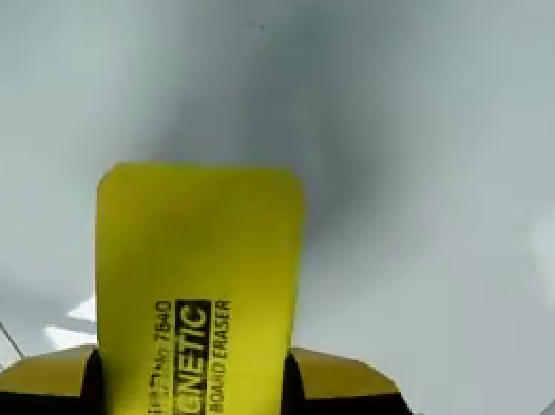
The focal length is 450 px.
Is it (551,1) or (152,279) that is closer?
(152,279)

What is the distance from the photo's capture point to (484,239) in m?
0.197

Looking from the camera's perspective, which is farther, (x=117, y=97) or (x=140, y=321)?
(x=117, y=97)

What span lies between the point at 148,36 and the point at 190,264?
0.361 ft

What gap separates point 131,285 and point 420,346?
5.96 inches

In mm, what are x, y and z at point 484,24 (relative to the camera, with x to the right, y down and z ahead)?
(106, -85, 190)

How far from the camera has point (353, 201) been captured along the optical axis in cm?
18.2

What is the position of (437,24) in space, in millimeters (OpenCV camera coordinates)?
(78, -81, 185)

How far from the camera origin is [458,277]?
0.195m

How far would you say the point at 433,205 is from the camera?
0.190 metres

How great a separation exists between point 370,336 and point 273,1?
148 mm

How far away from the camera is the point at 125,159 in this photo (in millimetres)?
163

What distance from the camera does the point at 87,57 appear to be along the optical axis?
0.157m

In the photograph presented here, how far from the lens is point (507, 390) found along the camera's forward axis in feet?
0.690

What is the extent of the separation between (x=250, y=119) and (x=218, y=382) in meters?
0.106

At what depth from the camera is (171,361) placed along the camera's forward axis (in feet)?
0.307

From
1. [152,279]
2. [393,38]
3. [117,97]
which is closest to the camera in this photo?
[152,279]

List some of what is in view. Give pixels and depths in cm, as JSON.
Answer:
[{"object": "eraser", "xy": [201, 258], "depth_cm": 9.2}]
